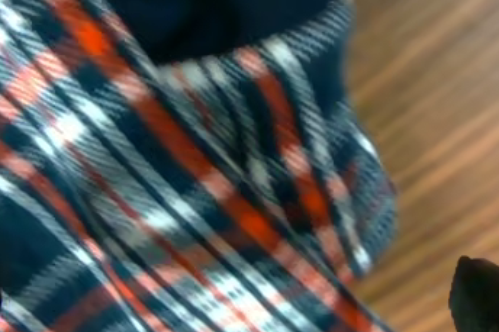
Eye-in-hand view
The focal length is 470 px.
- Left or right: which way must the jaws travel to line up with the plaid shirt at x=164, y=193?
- Left for the plaid shirt at x=164, y=193.
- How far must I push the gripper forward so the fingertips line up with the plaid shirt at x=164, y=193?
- The plaid shirt at x=164, y=193 is 2.3cm ahead.
